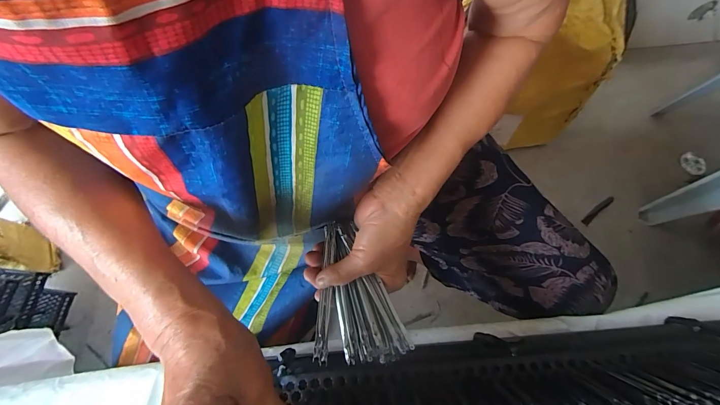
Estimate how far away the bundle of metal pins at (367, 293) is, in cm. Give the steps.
Edges: (352, 221), (352, 365)
Actual size: about 13.5 cm
Apparent size = 365 - 221 = 144 px
Focal length: about 330 px
Depth = focal length * actual size / apparent size = 330 * 13.5 / 144 = 30.9 cm
